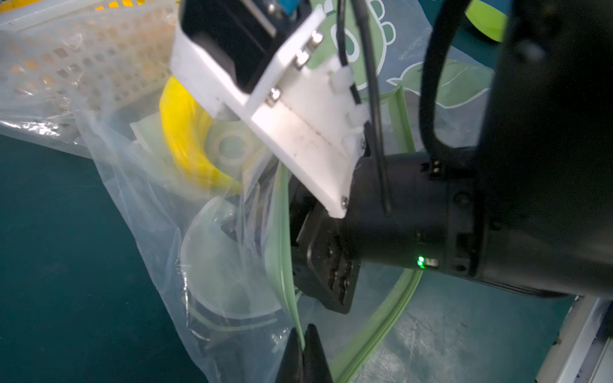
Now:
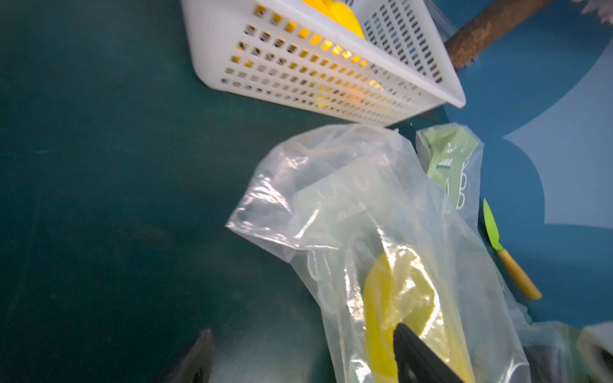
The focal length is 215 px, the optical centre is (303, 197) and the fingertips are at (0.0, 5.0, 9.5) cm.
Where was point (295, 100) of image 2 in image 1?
[135, 90]
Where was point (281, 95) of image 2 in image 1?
[121, 96]
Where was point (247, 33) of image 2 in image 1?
out of view
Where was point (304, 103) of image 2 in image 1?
[144, 87]
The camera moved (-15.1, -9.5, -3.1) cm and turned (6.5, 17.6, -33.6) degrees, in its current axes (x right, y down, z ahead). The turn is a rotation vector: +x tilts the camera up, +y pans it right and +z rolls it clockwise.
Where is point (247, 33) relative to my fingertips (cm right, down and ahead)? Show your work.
In image 1: out of view, so can't triangulate
Depth ≈ 13.4 cm
Right of the camera ≈ -3.5 cm
Down from the camera ≈ -9.6 cm
From the fingertips = (right, down, depth) − fingertips = (-3.5, -9.6, 13.4) − (0.0, 5.0, 9.5) = (-3.5, -14.6, 3.9) cm
Would closing now pinch that exact spot? no
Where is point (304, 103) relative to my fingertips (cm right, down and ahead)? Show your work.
In image 1: (144, 87)
Lens distortion: small
Corrected for the turn = (144, 87) rotated by (-6.5, -17.6, 33.6) degrees = (145, -8)
Shift in x = 145 − 304 = -159 px
Pixels from centre = 145 − 303 = -158 px
Depth = (focal length × move right − pixels from centre × move ahead) / shift = (215 × (-15.1) − (-158) × (-3.1)) / (-159) = (-3246.5 − 489.8) / (-159) = -3736.3 / (-159) = 23.5 cm
Right of the camera ≈ 0.0 cm
Down from the camera ≈ -9.7 cm
From the fingertips = (right, down, depth) − fingertips = (0.0, -9.7, 23.5) − (0.0, 5.0, 9.5) = (0.0, -14.7, 14.0) cm
Would closing now pinch that exact spot? no
